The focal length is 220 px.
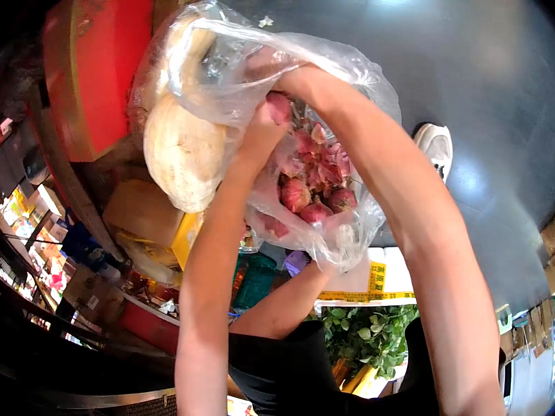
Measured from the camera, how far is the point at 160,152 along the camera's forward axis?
27.7cm

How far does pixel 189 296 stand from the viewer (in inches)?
8.39

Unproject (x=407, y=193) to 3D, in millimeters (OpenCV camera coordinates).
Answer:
(95, -11, 137)

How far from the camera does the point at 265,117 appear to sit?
34.2cm

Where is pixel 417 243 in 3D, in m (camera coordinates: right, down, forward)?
(0.107, 0.027, 0.137)

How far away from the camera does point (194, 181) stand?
33.3cm

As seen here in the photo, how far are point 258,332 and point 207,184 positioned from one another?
0.283 m

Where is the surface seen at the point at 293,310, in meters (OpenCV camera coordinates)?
(0.035, 0.220, 0.425)

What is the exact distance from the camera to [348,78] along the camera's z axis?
0.199 meters

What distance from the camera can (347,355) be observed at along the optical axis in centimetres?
62.2

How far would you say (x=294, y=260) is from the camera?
2.586 ft

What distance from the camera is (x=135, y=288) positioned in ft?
3.010

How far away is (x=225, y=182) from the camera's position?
1.028ft
